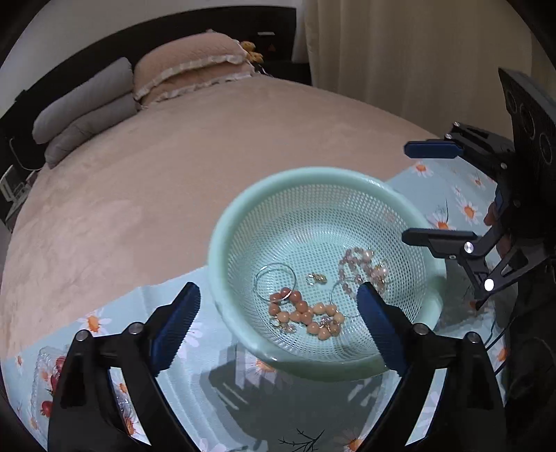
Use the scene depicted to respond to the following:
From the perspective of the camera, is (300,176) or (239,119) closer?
(300,176)

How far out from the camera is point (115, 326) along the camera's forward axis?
17.3 centimetres

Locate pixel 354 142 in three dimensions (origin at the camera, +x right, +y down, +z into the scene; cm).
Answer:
(16.8, -18.4, 42.1)

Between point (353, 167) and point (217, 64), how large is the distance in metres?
1.06

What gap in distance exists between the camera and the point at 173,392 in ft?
0.46

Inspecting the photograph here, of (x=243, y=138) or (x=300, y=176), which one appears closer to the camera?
(x=300, y=176)

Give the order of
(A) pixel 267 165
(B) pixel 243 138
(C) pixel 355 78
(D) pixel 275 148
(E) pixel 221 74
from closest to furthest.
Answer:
(A) pixel 267 165 → (D) pixel 275 148 → (B) pixel 243 138 → (E) pixel 221 74 → (C) pixel 355 78

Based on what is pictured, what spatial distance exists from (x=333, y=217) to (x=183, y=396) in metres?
0.26

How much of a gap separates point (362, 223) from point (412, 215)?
0.229 feet

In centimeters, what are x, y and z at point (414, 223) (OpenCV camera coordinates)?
(13.8, -0.3, 18.5)

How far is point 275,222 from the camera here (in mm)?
248

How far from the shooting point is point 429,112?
79.8cm

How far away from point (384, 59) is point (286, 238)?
4.124ft

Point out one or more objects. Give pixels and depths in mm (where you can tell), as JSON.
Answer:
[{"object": "thin silver hoop", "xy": [275, 285]}, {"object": "light-blue daisy cloth", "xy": [215, 400], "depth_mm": 141}, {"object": "mint-green perforated basket", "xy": [313, 174], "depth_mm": 230}, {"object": "orange bead bracelet", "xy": [302, 315]}, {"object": "beige blanket", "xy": [174, 181], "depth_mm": 349}]

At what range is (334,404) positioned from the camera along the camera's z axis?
140 millimetres

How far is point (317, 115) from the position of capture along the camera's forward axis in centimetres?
52.7

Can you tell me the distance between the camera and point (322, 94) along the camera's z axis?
28.35 inches

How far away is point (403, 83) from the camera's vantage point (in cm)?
82.9
